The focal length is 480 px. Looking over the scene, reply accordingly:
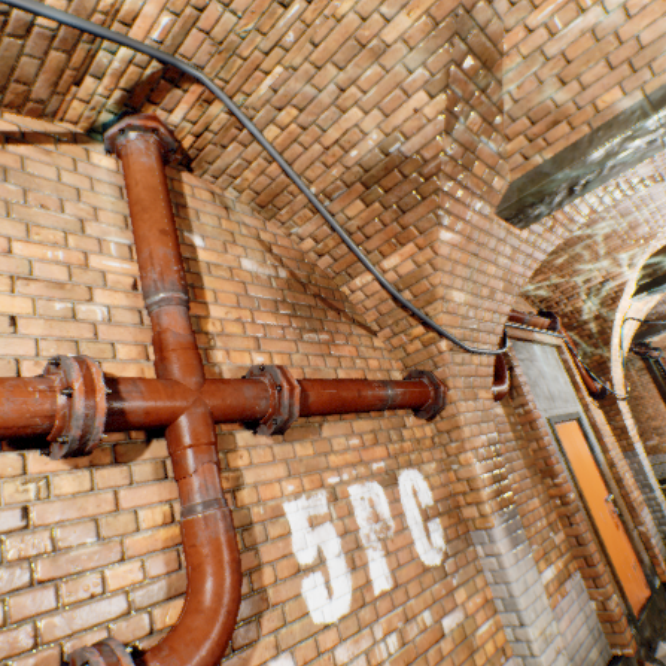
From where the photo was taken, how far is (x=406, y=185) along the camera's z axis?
120 inches

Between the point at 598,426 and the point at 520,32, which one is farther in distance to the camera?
the point at 598,426

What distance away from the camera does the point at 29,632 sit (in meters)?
1.47

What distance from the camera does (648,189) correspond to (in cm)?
512

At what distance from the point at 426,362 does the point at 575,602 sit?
8.97 ft

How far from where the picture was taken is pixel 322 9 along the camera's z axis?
226 cm

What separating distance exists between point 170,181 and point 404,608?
2850 millimetres

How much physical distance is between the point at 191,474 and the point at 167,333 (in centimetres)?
64

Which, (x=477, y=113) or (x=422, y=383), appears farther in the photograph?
(x=422, y=383)

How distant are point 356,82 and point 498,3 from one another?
0.76 meters

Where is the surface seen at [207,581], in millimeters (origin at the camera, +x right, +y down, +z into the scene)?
(-484, 959, 1793)

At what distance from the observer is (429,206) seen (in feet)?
10.2

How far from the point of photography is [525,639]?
3278 millimetres

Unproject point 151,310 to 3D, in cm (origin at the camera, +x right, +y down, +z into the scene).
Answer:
(-86, -10, 221)

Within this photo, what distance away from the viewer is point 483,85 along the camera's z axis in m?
2.76

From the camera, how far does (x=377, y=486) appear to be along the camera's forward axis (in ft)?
9.92

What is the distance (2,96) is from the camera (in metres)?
2.10

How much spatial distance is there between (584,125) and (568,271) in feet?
12.9

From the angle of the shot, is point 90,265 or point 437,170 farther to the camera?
point 437,170

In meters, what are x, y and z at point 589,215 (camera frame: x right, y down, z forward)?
(2.45, -1.12, 4.72)

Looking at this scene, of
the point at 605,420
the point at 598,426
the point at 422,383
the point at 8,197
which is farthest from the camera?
the point at 605,420

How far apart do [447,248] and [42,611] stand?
116 inches

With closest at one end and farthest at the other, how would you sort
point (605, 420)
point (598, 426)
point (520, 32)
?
point (520, 32)
point (598, 426)
point (605, 420)
